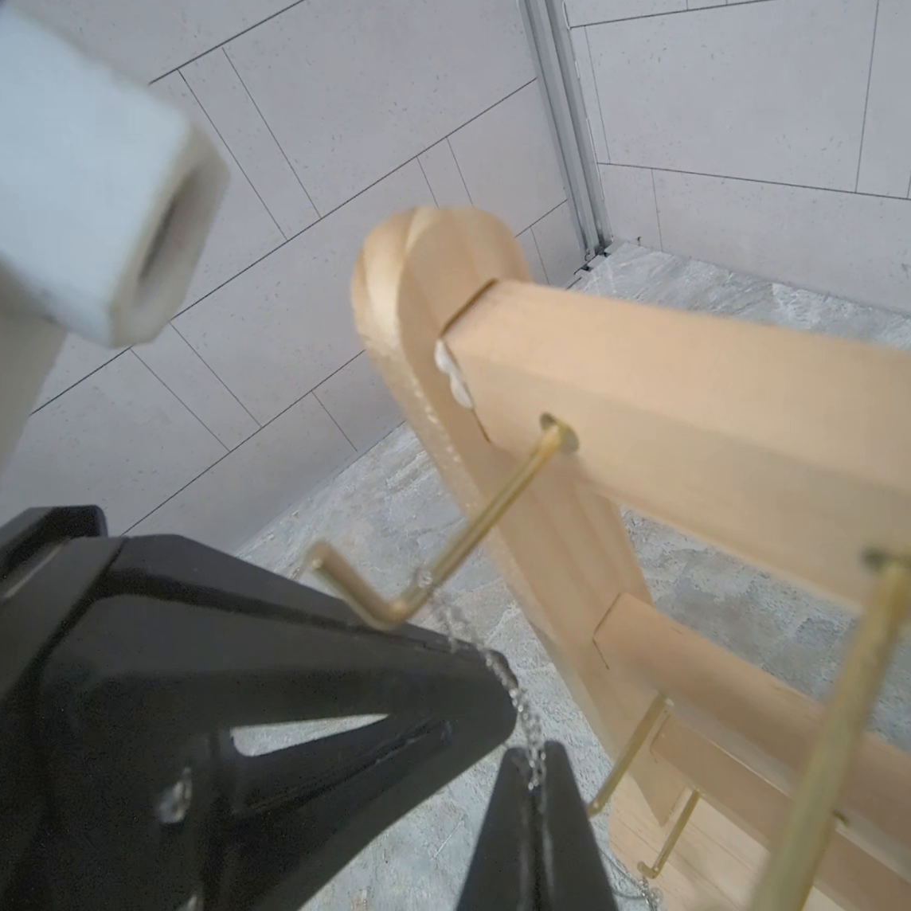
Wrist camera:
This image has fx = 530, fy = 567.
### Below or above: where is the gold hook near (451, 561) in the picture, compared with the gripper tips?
The gold hook near (451, 561) appears above the gripper tips in the picture.

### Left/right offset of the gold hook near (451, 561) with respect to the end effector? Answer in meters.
It's 0.010 meters to the left.

